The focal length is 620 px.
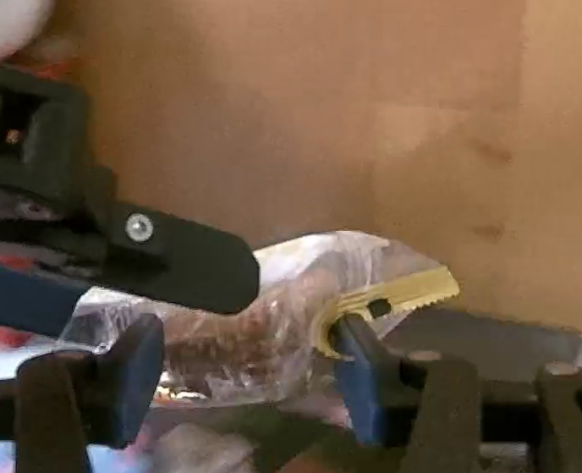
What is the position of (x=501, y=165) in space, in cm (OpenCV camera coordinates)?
(12.9, -4.2, 37.2)

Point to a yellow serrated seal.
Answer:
(417, 291)

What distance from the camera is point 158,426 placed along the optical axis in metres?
0.29

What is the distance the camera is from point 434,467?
0.07 m

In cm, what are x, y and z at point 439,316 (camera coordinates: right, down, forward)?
(8.0, 4.4, 33.3)

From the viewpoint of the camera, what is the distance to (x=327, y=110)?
39.9 centimetres

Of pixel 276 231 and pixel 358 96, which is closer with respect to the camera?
pixel 358 96

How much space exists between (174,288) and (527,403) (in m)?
0.07

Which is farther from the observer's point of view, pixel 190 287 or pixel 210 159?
pixel 210 159

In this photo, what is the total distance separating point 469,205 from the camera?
1.285ft

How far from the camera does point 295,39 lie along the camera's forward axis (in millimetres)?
389

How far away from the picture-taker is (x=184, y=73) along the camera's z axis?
426 mm

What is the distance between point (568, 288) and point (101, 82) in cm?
36.7

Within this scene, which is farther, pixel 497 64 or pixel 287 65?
pixel 287 65

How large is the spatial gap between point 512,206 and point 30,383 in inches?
13.68

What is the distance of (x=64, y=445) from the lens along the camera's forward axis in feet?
0.23

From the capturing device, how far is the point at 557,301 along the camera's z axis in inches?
15.64

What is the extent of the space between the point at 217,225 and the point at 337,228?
9.1 centimetres
